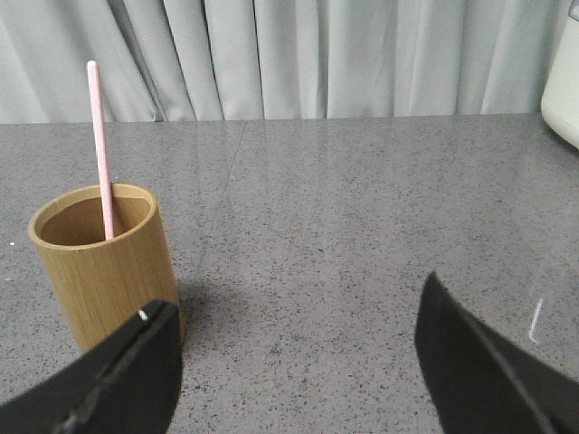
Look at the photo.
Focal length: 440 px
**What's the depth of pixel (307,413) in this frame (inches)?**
12.3 in

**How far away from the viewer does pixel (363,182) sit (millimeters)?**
579 mm

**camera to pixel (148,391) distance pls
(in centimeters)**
9.5 cm

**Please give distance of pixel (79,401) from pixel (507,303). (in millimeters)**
398 mm

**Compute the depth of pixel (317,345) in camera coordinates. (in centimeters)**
36.2 cm

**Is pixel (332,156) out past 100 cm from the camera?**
no

